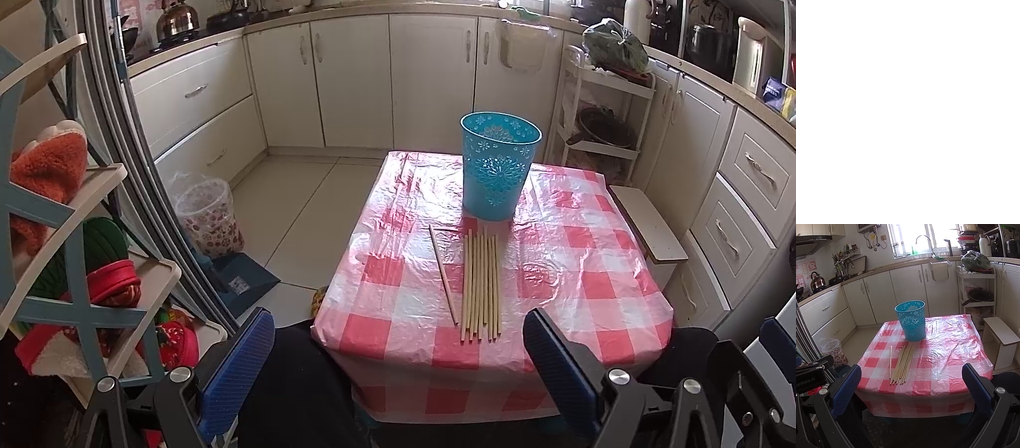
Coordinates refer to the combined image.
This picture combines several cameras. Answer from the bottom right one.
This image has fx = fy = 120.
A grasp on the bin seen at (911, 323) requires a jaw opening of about 113 mm.
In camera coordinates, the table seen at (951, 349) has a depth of 468 mm.
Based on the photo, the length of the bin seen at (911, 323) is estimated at 195 mm.
